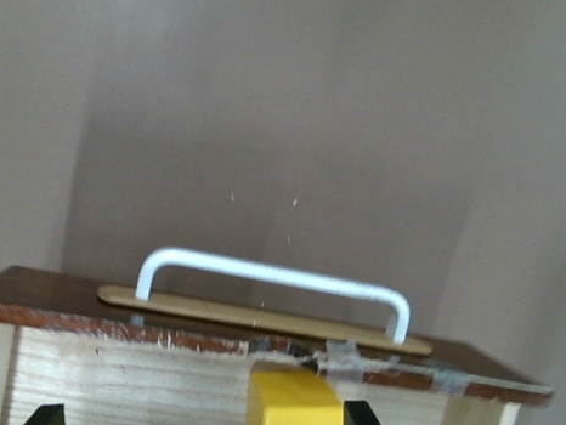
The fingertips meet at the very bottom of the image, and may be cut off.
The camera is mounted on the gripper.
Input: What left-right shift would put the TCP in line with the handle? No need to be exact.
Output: Left 3 cm.
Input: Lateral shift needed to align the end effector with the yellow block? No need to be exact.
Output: Right 4 cm.
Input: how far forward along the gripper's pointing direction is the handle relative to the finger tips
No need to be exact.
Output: 10 cm.
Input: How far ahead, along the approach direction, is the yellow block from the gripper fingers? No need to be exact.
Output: 10 cm.
